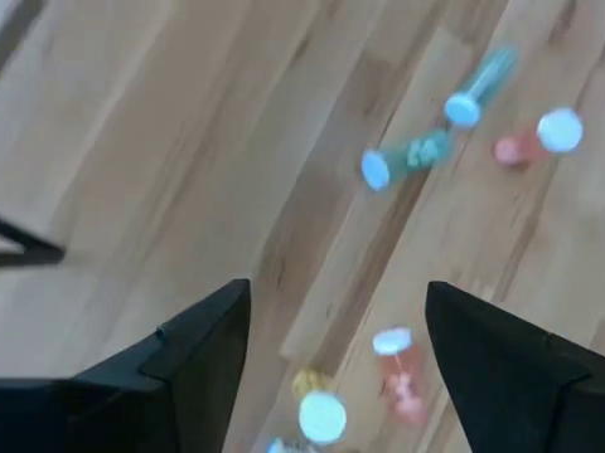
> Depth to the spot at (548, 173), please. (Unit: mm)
Roughly 320 millimeters.
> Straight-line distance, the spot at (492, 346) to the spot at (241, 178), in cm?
Roughly 23.5 centimeters.
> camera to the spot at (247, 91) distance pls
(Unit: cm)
Roughly 29.3 centimeters.
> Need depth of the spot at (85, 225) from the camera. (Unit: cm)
Roughly 27.3 centimeters.
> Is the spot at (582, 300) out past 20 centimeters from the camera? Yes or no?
Yes.
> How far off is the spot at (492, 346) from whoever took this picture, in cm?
Roughly 7.5 centimeters.
